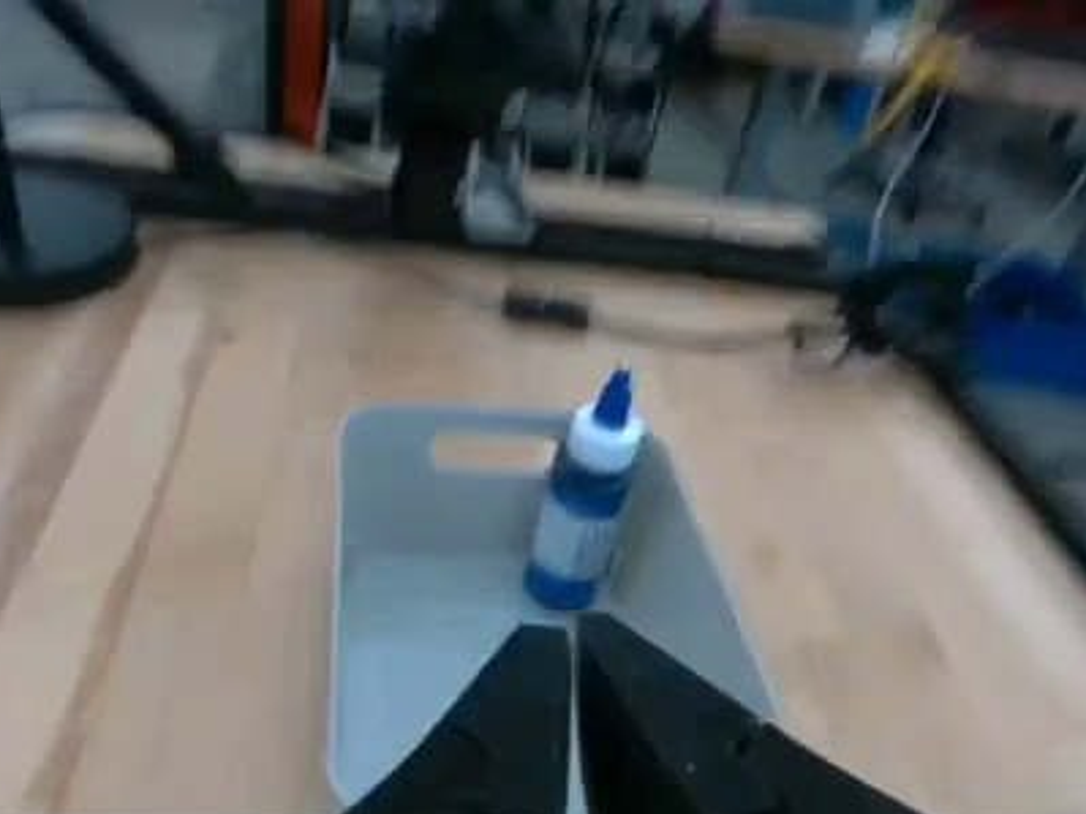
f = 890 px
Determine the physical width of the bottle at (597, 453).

around 3.1 centimetres

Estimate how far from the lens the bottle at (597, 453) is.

around 34.3 centimetres

